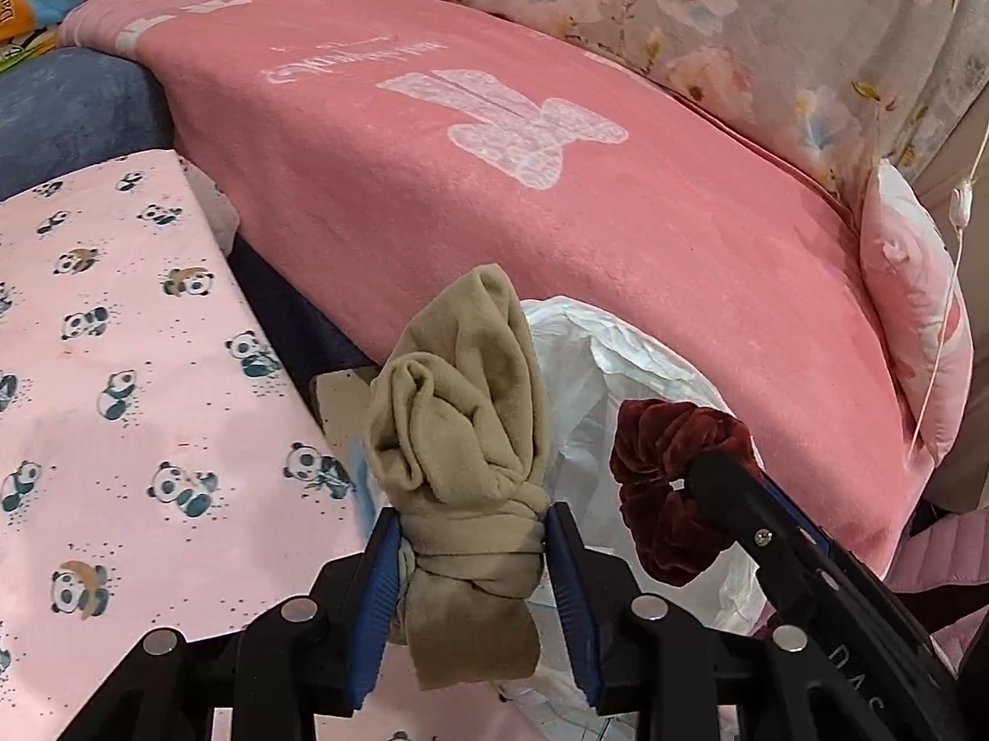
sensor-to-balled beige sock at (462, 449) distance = 0.106 m
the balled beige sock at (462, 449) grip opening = 0.042 m
